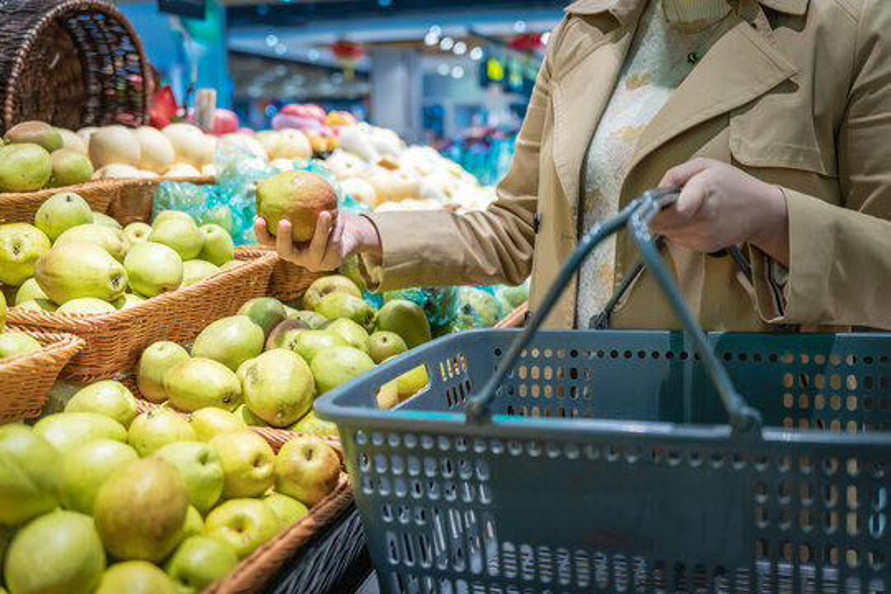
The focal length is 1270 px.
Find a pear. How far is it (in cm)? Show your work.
Position in the image: (80, 273)
Edge pixels: (35, 269), (126, 278)
Span in pixels = √((126 − 35)² + (278 − 269)²) = 91 px
Physical span ≈ 10.5 cm
Depth = focal length × physical span ÷ span in pixels = 1270 × 10.5 ÷ 91 = 146.5 cm
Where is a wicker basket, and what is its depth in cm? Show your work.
Position in the image: (150, 320)
Edge pixels: (15, 324), (266, 281)
Span in pixels = √((266 − 15)² + (324 − 281)²) = 255 px
Physical span ≈ 29.1 cm
Depth = focal length × physical span ÷ span in pixels = 1270 × 29.1 ÷ 255 = 144.9 cm
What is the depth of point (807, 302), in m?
1.155
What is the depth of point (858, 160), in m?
1.217
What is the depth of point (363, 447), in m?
0.991
